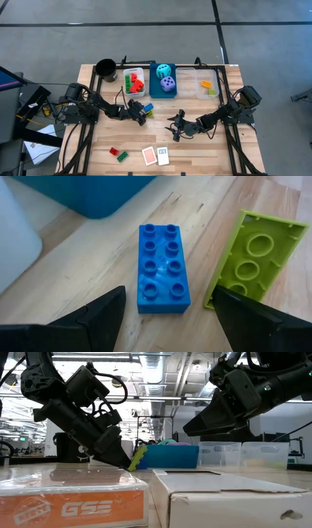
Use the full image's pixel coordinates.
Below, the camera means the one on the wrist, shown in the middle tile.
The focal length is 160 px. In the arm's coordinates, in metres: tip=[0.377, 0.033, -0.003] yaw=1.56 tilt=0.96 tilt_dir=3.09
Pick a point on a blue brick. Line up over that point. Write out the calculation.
Blue brick: at (162, 266)
Where the gripper would land: (171, 293)
Offset right in the picture ≈ -0.008 m
Offset up in the picture ≈ 0.012 m
Picture right, in the arm's axes = (cos(yaw), sin(yaw)) = (cos(1.56), sin(1.56)) = (0.011, 1.000)
Picture up, in the arm's axes = (-sin(yaw), cos(yaw)) = (-1.000, 0.011)
Move = offset right × picture right + offset up × picture up = -0.008 × (0.011, 1.000) + 0.012 × (-1.000, 0.011) = (-0.012, -0.008) m
New position = tip + move = (0.377, 0.033) + (-0.012, -0.008) = (0.365, 0.025) m
Distance to move = √((-0.012)² + (-0.008)²) = 0.014 m
Lined up before the move (within 0.02 m)? 0.014 < 0.02, so yes
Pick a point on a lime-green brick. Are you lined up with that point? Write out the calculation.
Lime-green brick: at (249, 253)
Where the gripper would land: (171, 293)
Offset right in the picture ≈ 0.041 m
Offset up in the picture ≈ 0.009 m
Picture right, in the arm's axes = (cos(yaw), sin(yaw)) = (cos(1.56), sin(1.56)) = (0.011, 1.000)
Picture up, in the arm's axes = (-sin(yaw), cos(yaw)) = (-1.000, 0.011)
Move = offset right × picture right + offset up × picture up = 0.041 × (0.011, 1.000) + 0.009 × (-1.000, 0.011) = (-0.009, 0.041) m
New position = tip + move = (0.377, 0.033) + (-0.009, 0.041) = (0.368, 0.074) m
Distance to move = √((-0.009)² + 0.041²) = 0.042 m
Lined up (within 0.02 m)? 0.042 ≥ 0.02, so no
